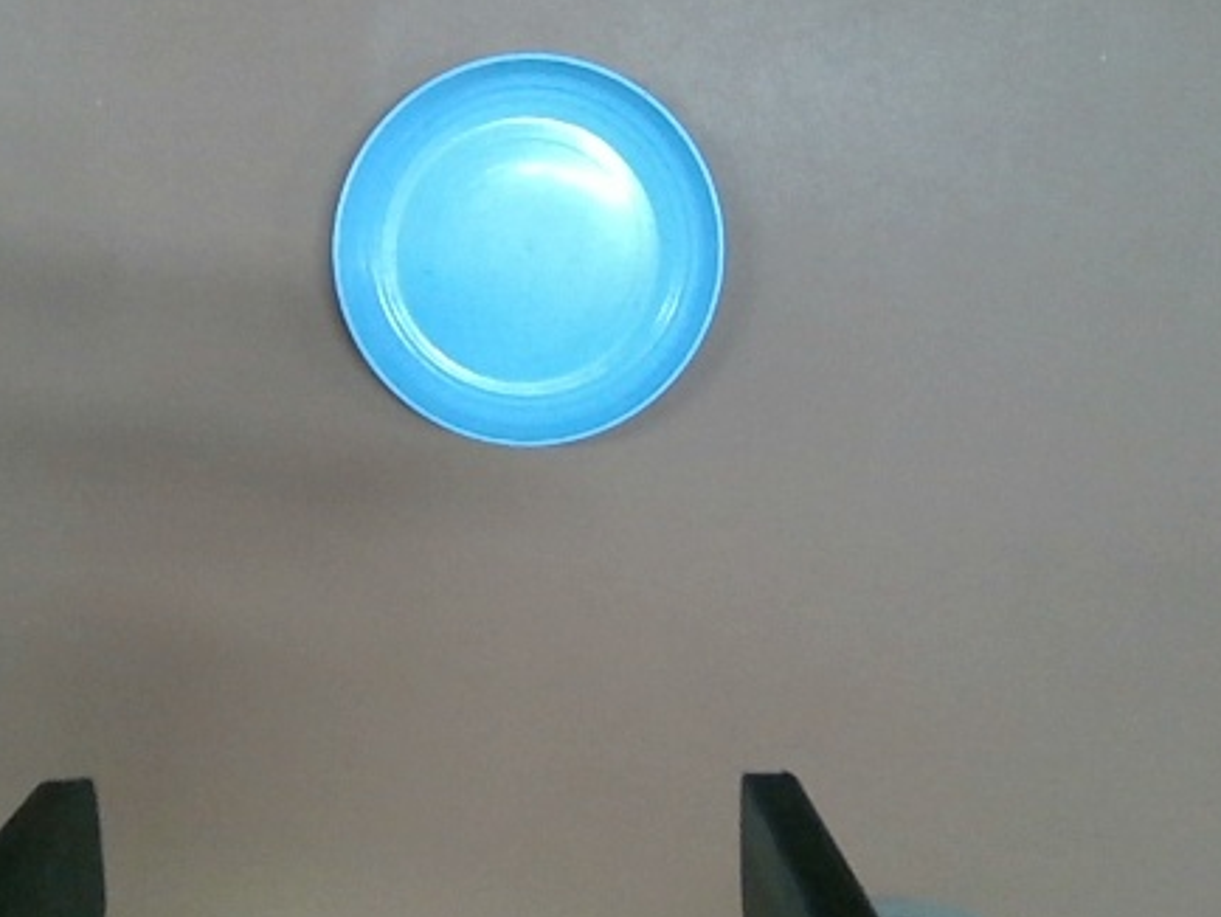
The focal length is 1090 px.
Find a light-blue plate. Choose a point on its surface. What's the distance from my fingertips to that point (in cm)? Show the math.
Where the fingertips would meet: pixel (421, 794), depth: about 16.4 cm
Light-blue plate: pixel (527, 251), depth: about 56.8 cm
Forward = object depth - fingertip depth = 56.8 - 16.4 = 40.4 cm
Right of the fingertips: about 2.8 cm
Down from the fingertips: about -13.6 cm
Distance = sqrt(forward^2 + right^2 + down^2) = sqrt(40.4^2 + 2.8^2 + (-13.6)^2) = 42.7 cm
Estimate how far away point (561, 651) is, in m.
0.614
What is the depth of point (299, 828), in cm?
64.0
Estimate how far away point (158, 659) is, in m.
0.623
